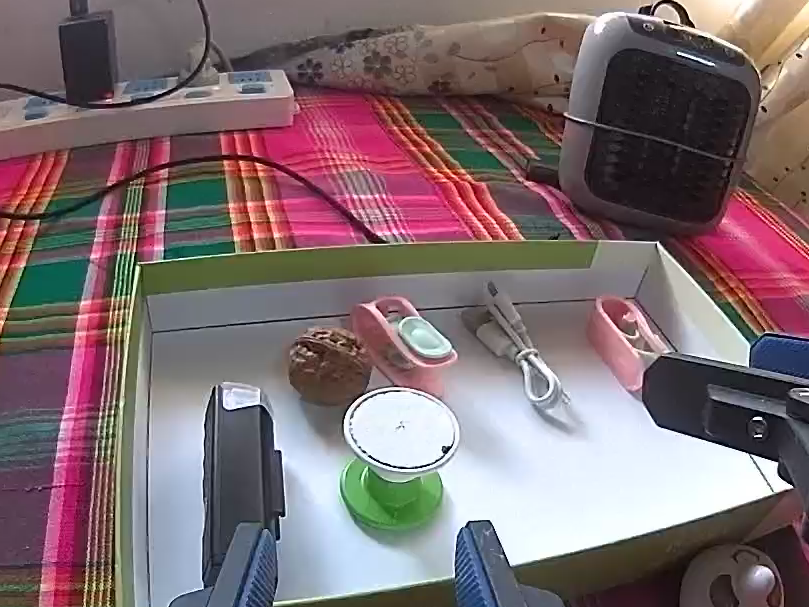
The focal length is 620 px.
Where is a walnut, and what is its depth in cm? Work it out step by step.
Pixel: (328, 360)
Opposite edges: (297, 391), (358, 342)
Span in the image = √((358 - 297)² + (391 - 342)²) = 78 px
Actual span ≈ 2.8 cm
Distance from the camera = focal length · actual span / span in the image = 620 · 2.8 / 78 = 22.3 cm
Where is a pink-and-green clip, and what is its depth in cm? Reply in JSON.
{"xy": [408, 340], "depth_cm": 22.2}
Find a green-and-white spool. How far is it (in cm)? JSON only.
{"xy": [398, 450], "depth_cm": 17.2}
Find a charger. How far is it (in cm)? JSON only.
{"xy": [87, 56], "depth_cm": 36.7}
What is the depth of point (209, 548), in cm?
15.1
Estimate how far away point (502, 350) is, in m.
0.250
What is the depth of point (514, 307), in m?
0.252
